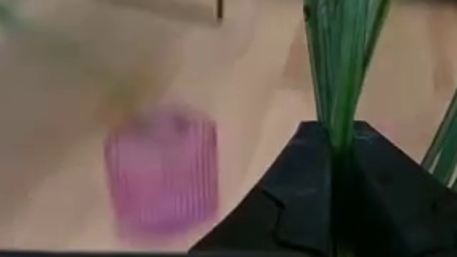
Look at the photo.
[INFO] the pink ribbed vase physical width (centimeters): 7
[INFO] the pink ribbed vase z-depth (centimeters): 30
